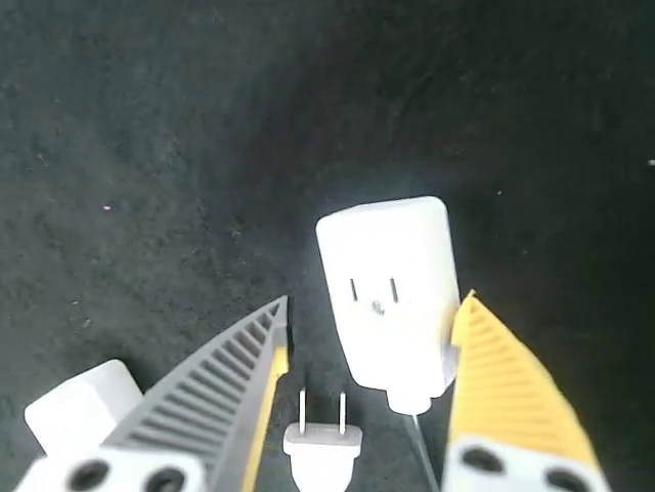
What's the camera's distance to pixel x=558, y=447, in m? 0.077 meters.
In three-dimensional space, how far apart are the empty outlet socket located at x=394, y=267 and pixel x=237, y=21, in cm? 8.3 centimeters.
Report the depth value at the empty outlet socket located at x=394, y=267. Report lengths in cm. 10.9 centimeters.
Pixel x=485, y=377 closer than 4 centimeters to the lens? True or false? False.
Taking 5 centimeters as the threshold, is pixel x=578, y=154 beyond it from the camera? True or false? True.
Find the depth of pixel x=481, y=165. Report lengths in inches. 5.1 inches.
